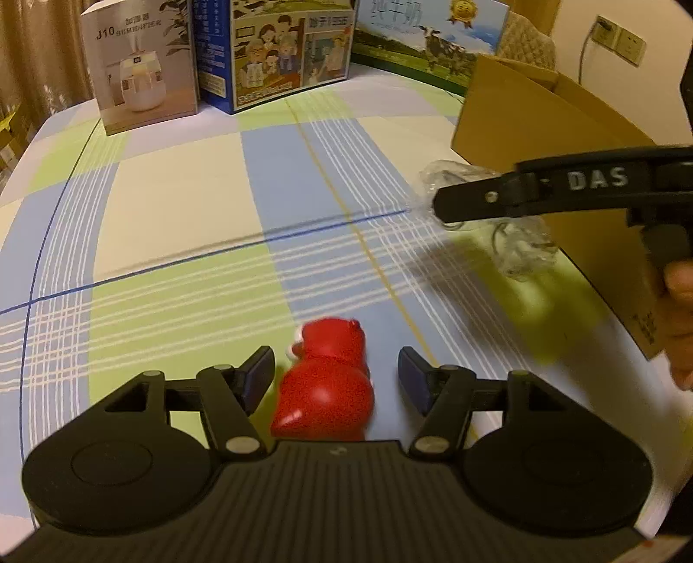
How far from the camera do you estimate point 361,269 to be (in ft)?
0.760

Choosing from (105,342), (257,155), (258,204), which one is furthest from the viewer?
(257,155)

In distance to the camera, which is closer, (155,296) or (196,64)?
(155,296)

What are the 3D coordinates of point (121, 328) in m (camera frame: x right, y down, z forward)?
(-0.146, 0.035, 0.180)

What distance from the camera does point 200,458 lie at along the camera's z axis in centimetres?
5.3

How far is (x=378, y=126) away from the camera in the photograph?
36.6 cm

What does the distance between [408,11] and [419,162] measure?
1.119ft

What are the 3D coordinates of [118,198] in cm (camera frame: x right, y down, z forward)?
(-21.0, -7.4, 25.1)

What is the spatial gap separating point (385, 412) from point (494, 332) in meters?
0.100

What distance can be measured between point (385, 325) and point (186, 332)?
129 mm

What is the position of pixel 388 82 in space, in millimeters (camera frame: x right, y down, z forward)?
(83, -328, 475)

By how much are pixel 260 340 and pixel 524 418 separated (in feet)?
0.518

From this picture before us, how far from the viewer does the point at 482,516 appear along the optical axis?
0.039 meters

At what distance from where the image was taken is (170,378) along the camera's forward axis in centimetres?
16.8

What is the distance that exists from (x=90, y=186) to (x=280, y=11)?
0.295 meters

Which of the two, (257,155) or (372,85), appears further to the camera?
(372,85)

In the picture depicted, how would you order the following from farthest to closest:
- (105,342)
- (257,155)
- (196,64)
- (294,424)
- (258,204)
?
(196,64), (257,155), (258,204), (105,342), (294,424)

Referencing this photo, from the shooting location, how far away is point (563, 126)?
0.213 metres

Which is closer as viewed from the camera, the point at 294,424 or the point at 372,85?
the point at 294,424

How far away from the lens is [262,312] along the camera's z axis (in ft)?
0.664

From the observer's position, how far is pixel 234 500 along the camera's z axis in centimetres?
4.4

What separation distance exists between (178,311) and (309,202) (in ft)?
0.456

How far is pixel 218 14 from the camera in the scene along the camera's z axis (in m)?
0.251
